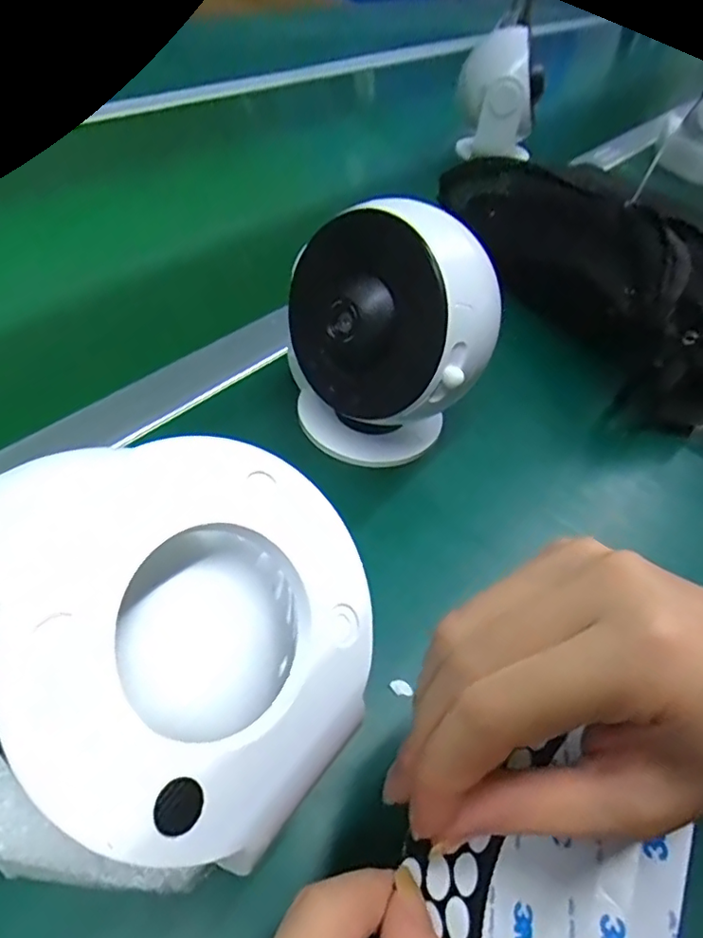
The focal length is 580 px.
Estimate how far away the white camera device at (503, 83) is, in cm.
62.0
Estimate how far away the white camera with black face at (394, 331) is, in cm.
30.0
